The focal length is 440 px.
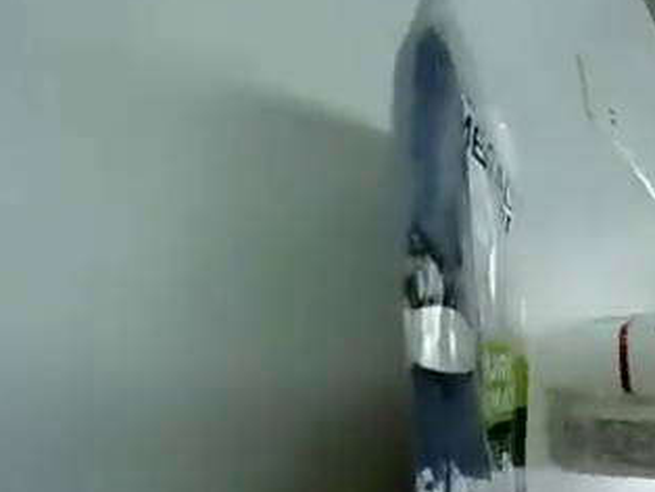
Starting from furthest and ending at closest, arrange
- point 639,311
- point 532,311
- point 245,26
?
point 639,311
point 532,311
point 245,26

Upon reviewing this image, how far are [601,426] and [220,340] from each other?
0.12 meters

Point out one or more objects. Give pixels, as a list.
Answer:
- red band (624, 359)

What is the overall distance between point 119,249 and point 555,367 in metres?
0.14

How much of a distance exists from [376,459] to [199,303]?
5.5 cm

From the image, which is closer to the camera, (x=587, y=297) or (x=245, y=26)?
(x=245, y=26)

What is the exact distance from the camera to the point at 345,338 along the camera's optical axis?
9.9cm

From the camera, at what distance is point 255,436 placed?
81 millimetres

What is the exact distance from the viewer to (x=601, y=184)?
0.732 feet

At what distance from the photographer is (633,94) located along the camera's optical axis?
13.30 inches

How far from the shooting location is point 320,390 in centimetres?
9.3

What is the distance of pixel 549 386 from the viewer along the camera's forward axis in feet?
0.44

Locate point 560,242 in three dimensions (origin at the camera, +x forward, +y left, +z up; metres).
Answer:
(0.172, -0.099, 0.004)

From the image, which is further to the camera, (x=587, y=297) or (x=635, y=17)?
(x=635, y=17)

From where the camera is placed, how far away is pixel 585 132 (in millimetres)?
220

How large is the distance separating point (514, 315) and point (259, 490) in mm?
97

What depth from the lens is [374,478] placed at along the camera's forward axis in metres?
0.09

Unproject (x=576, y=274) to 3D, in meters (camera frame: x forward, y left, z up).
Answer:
(0.178, -0.113, -0.010)
